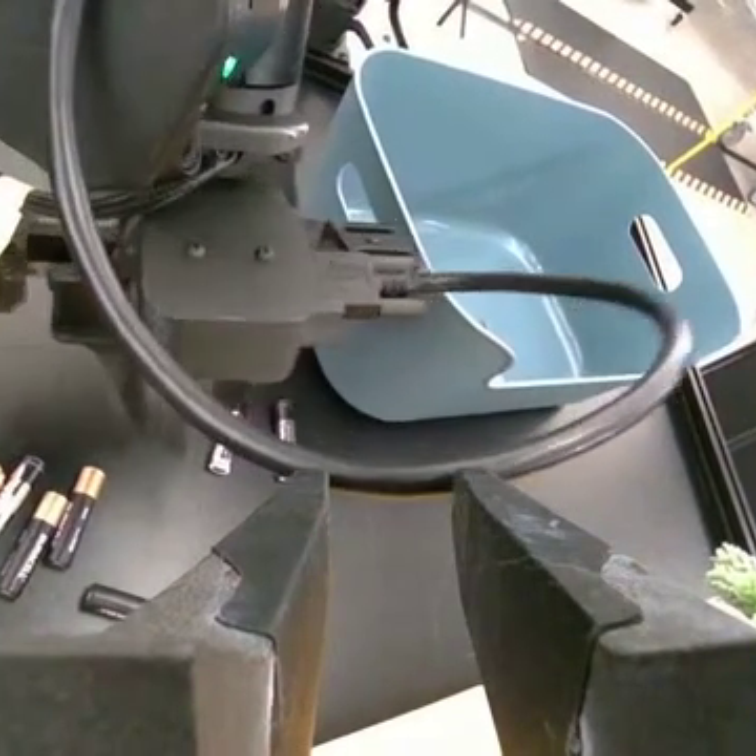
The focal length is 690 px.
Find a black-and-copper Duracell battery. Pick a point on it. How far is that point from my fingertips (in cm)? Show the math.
Where the fingertips would meet: at (387, 498), depth ≈ 10.9 cm
Black-and-copper Duracell battery: at (26, 555), depth ≈ 26.4 cm
Ahead = object depth - fingertip depth = 26.4 - 10.9 = 15.5 cm
Right of the fingertips ≈ -12.5 cm
Down from the fingertips ≈ 4.9 cm
Total distance = sqrt(ahead^2 + right^2 + down^2) = sqrt(15.5^2 + (-12.5)^2 + 4.9^2) = 20.5 cm
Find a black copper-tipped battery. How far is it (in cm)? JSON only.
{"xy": [106, 601], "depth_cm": 27.4}
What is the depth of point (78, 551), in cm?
28.2
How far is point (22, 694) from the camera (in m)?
0.035
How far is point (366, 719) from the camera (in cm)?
31.3
